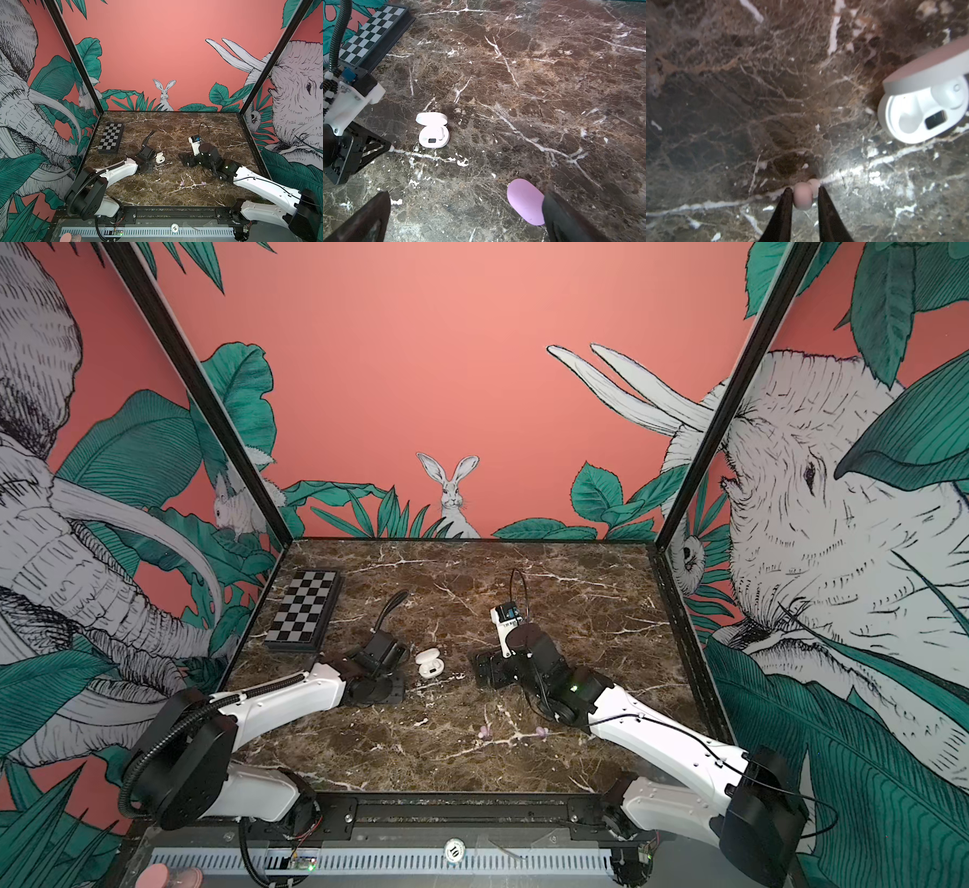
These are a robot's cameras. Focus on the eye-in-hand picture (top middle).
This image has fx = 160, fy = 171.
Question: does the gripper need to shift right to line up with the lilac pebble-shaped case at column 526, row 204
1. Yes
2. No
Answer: 1.

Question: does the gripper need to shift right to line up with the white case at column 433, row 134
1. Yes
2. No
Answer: 2.

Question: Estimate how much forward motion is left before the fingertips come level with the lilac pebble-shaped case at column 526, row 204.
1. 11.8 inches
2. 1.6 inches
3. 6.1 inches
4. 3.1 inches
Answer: 4.

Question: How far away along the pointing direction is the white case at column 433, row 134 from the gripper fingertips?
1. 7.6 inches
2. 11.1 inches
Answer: 1.

